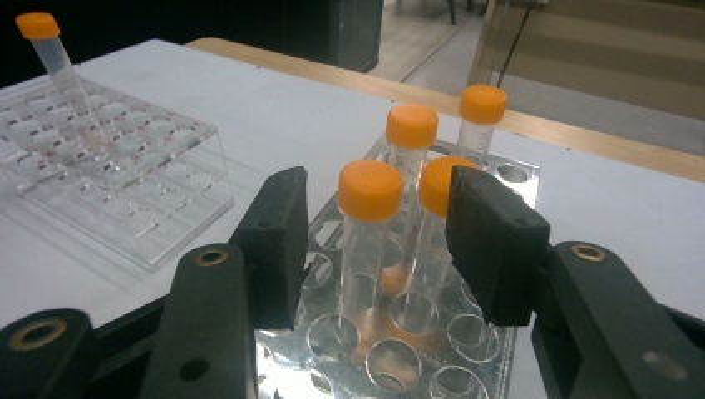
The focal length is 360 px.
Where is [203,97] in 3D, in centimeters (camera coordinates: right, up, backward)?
(-17.5, 12.0, -42.4)

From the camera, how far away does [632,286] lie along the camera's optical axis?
63mm

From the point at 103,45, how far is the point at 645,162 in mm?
1150

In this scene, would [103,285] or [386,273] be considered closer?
[386,273]

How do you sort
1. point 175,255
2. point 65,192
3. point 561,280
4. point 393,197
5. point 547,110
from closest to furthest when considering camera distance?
point 561,280 < point 393,197 < point 175,255 < point 65,192 < point 547,110

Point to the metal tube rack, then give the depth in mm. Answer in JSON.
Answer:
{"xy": [489, 349], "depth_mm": 133}

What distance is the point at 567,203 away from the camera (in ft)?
1.026

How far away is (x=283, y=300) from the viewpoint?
82mm

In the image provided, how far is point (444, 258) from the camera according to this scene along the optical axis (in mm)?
141

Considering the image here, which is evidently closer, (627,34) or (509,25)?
(627,34)

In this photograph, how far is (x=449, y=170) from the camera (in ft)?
0.372

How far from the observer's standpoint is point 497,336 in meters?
0.137

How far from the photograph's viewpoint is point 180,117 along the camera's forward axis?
0.835ft

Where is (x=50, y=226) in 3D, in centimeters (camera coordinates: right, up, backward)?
(-22.1, -2.0, -26.3)

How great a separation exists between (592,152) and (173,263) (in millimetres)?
445

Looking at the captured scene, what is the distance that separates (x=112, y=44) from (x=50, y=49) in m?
0.860

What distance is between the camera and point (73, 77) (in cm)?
27.1

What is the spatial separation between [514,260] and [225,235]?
0.752ft
